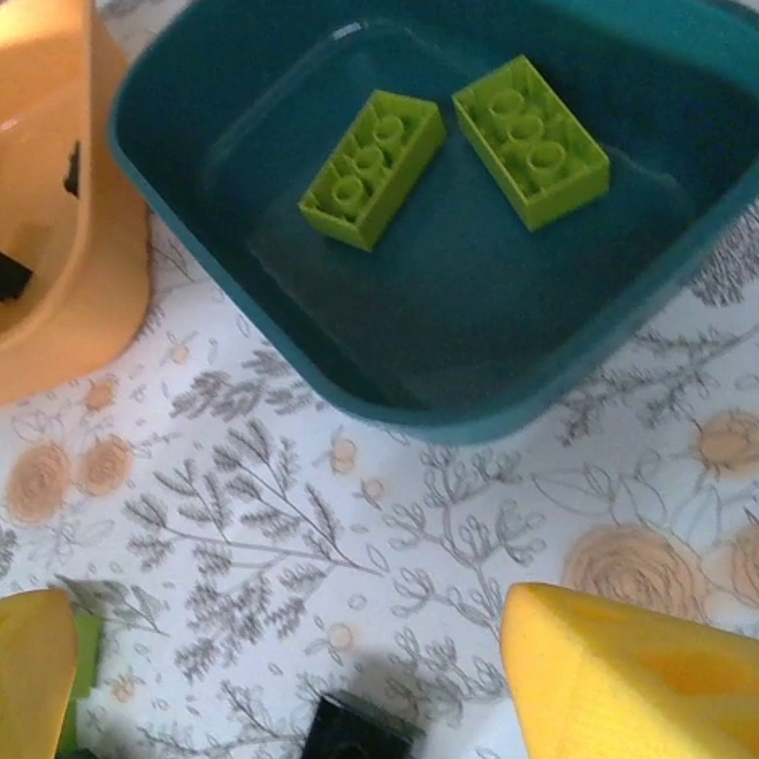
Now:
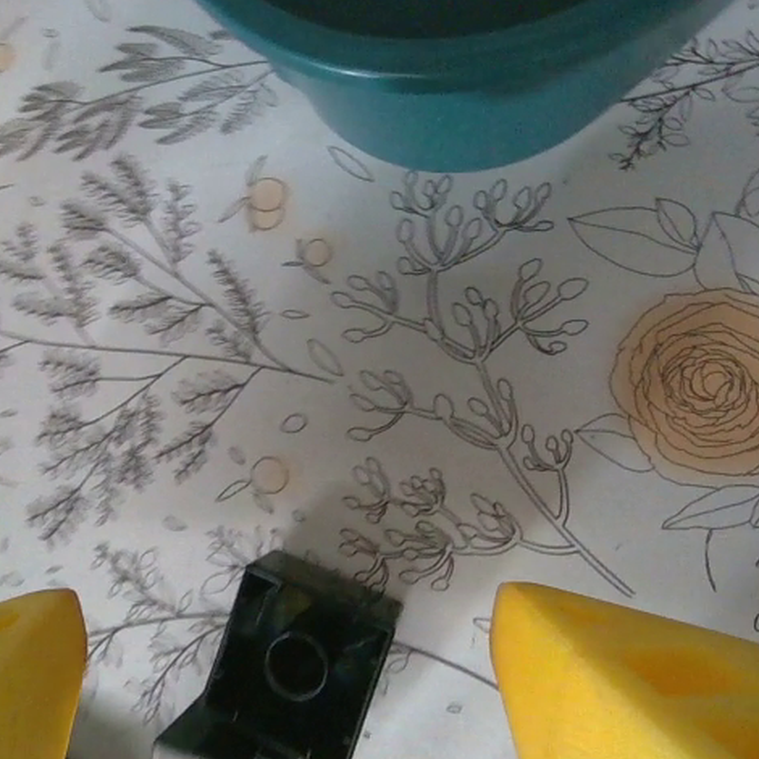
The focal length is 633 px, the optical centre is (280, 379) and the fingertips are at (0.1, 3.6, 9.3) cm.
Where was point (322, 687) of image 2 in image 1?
out of view
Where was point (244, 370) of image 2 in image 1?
[325, 564]
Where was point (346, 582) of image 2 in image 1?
[389, 716]
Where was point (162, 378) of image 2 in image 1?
[272, 566]
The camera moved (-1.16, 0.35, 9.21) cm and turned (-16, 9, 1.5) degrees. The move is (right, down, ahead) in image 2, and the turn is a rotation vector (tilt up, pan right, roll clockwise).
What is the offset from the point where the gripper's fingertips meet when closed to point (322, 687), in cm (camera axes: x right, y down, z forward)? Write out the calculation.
In image 1: out of view, so can't triangulate
Depth ≈ 12.1 cm
Right of the camera = (x - centre x) * depth / focal length = (322 - 280) * 12.1 / 633 = 0.8 cm
Down from the camera = (y - centre y) * depth / focal length = (687 - 379) * 12.1 / 633 = 5.9 cm
From the fingertips = (right, down, depth) - fingertips = (0.8, 5.9, 12.1) - (0.1, 3.6, 9.3) = (0.7, 2.3, 2.8) cm
Would closing now pinch that exact spot? no
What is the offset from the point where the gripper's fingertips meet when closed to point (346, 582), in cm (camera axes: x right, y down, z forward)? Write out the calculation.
In image 1: (389, 716)
Lens distortion: small
Corrected for the turn = (389, 716) rotated by (16, -9, -1.5) degrees = (288, 509)
Parallax in y = 509 - 582 = -73 px
Pixels from centre = 509 - 379 = 130 px
Depth = (focal length * move down - pixels from centre * move ahead) / parallax = (633 * 0.35 - 130 * 9.21) / (-73) = (221.55 - 1197.3) / (-73) = -975.75 / (-73) = 13.4 cm
Right of the camera = (x - centre x) * depth / focal length = (346 - 280) * 13.4 / 633 = 1.4 cm
Down from the camera = (y - centre y) * depth / focal length = (582 - 379) * 13.4 / 633 = 4.3 cm
From the fingertips = (right, down, depth) - fingertips = (1.4, 4.3, 13.4) - (0.1, 3.6, 9.3) = (1.3, 0.7, 4.1) cm
Would closing now pinch that exact spot? no
